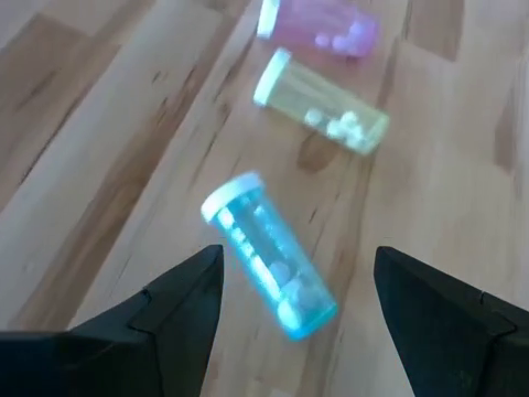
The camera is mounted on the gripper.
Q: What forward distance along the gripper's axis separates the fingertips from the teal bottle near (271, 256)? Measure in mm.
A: ~27 mm
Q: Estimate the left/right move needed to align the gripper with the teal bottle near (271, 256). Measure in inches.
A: Left by 0.4 in
